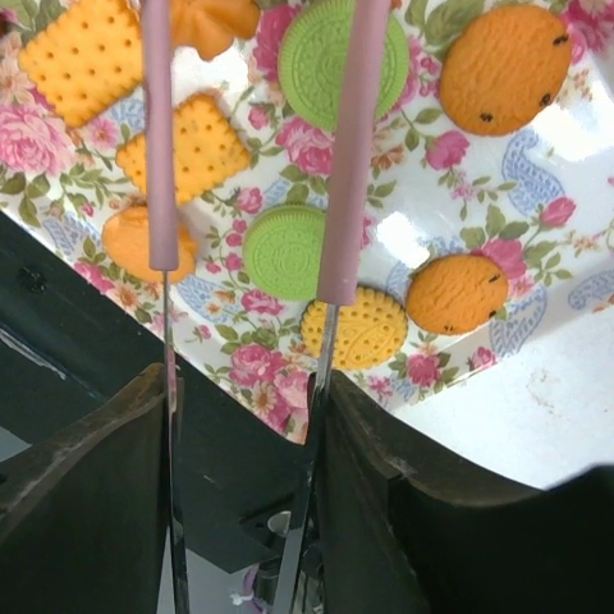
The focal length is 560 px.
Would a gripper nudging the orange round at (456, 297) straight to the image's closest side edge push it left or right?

Right.

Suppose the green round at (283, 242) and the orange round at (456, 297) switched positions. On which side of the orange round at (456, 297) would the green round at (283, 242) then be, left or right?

Right.

